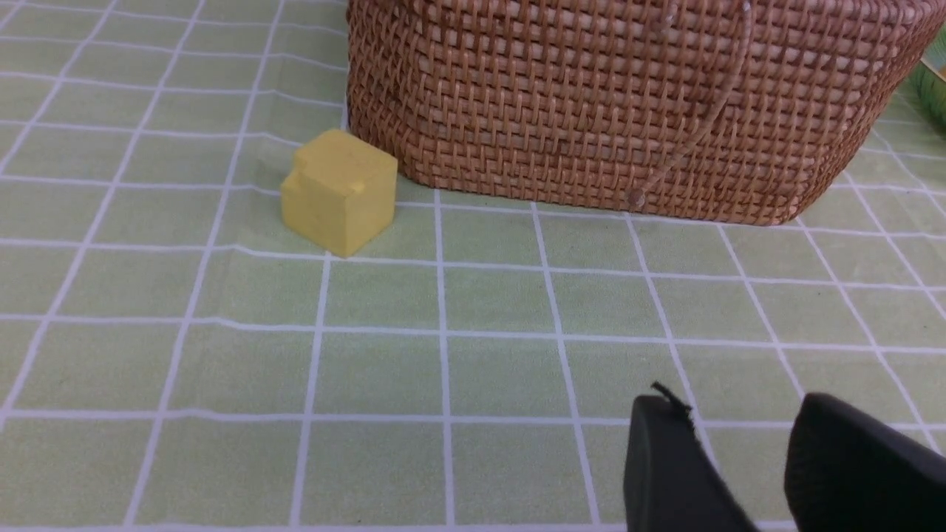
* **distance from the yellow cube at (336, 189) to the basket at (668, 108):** 148 mm
